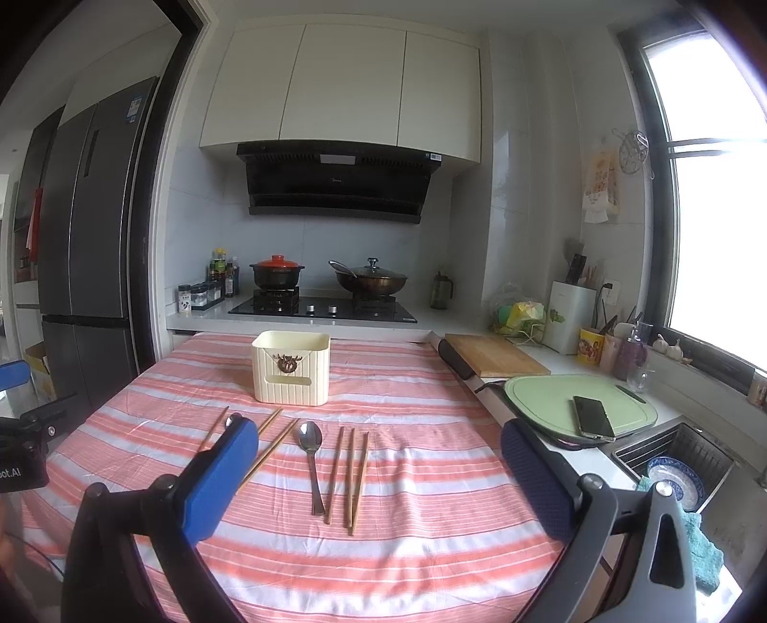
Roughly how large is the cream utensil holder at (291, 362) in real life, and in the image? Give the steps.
True span ≈ 15.8 cm
Edge pixels: (252, 367), (329, 369)
Span in the image = √((329 − 252)² + (369 − 367)²) = 77 px
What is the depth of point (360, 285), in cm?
118.7
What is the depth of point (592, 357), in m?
0.793
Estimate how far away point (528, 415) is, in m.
0.468
